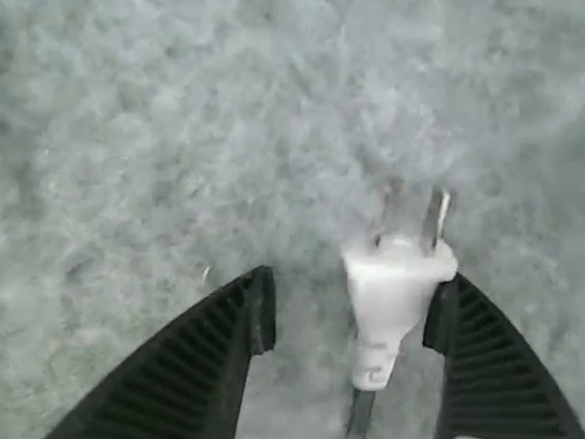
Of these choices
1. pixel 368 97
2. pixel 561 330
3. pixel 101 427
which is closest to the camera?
pixel 101 427

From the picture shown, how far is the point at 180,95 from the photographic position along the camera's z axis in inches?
4.24

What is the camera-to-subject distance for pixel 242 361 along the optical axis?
108 millimetres

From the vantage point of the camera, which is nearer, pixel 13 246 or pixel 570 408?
pixel 570 408

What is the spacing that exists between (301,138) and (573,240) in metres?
0.071

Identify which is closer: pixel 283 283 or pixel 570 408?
pixel 570 408

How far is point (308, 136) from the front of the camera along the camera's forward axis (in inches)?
4.45

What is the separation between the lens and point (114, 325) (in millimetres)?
128

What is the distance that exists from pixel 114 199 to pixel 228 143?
2.7cm

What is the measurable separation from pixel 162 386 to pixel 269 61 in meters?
0.063

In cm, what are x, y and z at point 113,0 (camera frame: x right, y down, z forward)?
(-3.3, -4.0, 10.0)

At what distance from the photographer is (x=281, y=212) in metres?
0.120

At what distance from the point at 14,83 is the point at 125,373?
5.8 centimetres

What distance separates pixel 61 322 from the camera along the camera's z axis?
12.6 cm

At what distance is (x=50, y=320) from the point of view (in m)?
0.126

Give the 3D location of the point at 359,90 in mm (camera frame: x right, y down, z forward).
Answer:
(14, -27, 110)

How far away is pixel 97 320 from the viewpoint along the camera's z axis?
0.416 ft

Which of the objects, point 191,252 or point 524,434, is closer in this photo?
point 524,434

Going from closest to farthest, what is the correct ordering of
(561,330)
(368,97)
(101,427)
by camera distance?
(101,427) < (368,97) < (561,330)

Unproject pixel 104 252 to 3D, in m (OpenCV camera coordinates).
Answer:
(-0.041, 0.007, 0.120)

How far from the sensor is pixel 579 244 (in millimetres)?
129

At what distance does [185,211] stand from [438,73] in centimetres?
6.1

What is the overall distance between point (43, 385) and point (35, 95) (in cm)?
6.9
